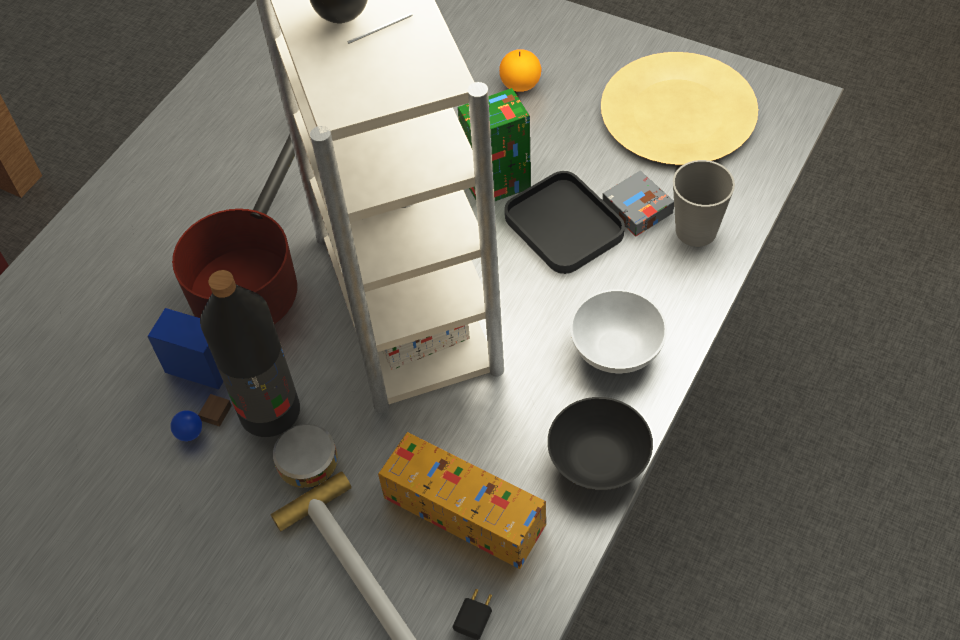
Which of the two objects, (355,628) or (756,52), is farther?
(756,52)

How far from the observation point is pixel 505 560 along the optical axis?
5.183ft

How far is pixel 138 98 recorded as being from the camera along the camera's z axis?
3.29 m

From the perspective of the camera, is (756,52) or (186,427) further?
(756,52)

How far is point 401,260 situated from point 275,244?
414mm

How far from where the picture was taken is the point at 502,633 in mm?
1530

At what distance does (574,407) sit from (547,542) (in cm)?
19.1

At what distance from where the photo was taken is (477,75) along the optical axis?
2.10 m

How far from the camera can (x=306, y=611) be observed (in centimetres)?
155.9

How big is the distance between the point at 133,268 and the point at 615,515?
84.2cm

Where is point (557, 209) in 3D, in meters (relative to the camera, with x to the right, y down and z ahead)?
(0.122, -0.174, 1.914)

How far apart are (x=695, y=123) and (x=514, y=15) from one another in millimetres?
408

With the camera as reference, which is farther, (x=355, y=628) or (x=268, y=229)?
(x=268, y=229)

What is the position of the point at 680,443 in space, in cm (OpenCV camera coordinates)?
(43.0, 26.5, 260.7)

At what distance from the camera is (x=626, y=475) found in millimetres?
1631

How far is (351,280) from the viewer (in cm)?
146.2

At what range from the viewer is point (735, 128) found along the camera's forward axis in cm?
198.3
